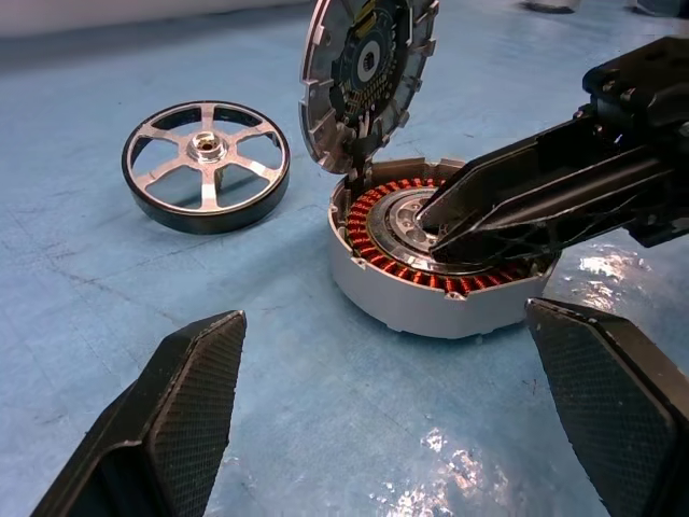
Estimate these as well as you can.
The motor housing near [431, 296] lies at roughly 14 cm from the camera.
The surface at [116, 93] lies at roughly 33 cm from the camera.
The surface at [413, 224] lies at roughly 17 cm from the camera.
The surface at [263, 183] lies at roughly 24 cm from the camera.
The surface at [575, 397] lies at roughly 9 cm from the camera.
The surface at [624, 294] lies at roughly 18 cm from the camera.
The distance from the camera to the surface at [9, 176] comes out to 24 cm.
